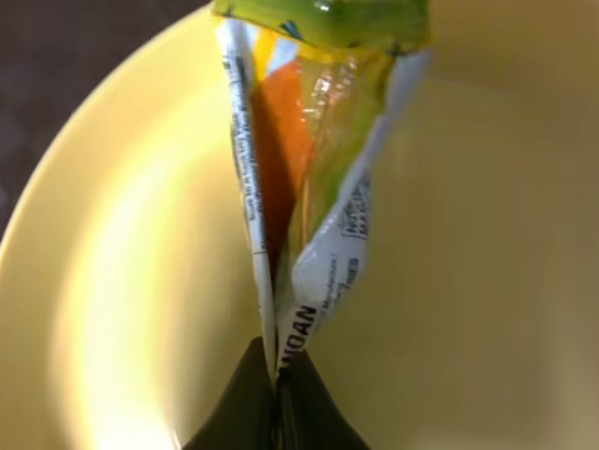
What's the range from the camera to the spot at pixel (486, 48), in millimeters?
102
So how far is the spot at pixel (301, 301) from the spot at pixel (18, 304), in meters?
0.066
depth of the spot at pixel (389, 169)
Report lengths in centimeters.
10.7
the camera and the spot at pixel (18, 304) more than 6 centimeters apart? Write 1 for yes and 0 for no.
1
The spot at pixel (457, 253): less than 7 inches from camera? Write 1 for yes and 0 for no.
1
